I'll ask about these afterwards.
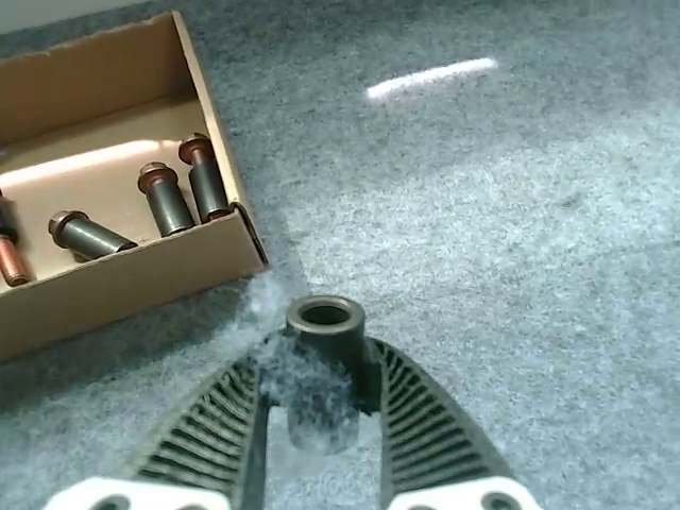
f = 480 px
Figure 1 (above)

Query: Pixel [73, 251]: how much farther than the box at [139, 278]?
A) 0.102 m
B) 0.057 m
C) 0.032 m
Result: C) 0.032 m
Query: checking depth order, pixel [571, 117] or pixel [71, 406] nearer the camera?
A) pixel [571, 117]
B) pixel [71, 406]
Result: B) pixel [71, 406]
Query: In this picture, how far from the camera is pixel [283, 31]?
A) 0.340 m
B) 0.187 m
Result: A) 0.340 m
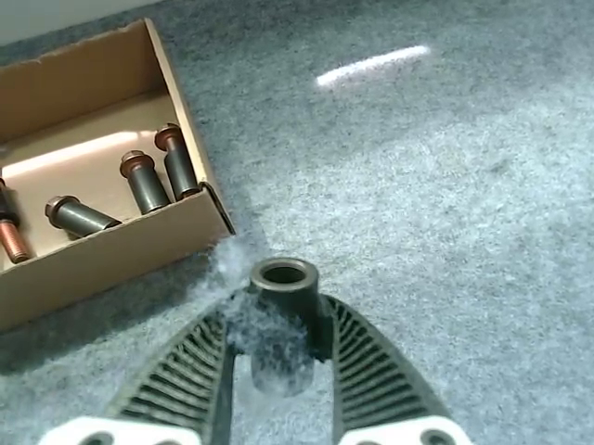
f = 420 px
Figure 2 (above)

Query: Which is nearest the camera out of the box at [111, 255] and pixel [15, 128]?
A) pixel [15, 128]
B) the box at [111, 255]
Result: B) the box at [111, 255]
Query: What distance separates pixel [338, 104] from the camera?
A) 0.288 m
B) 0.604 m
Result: A) 0.288 m
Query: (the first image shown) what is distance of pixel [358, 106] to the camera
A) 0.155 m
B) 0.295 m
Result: B) 0.295 m
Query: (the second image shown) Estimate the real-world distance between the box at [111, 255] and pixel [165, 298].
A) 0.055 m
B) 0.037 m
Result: B) 0.037 m
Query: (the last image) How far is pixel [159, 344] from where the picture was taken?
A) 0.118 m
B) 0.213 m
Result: B) 0.213 m
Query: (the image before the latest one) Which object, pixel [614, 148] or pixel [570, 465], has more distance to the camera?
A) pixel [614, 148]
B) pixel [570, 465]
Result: A) pixel [614, 148]
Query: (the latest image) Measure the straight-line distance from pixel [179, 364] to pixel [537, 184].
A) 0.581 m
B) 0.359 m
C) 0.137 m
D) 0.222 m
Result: D) 0.222 m
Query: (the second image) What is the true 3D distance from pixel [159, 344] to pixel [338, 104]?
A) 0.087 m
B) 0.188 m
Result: B) 0.188 m
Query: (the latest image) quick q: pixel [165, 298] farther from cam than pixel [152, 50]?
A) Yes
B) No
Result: B) No
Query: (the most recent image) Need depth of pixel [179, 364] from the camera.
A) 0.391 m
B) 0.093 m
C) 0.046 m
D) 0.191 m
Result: B) 0.093 m
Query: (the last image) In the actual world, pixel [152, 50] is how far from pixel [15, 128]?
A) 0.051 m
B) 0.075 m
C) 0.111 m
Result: C) 0.111 m
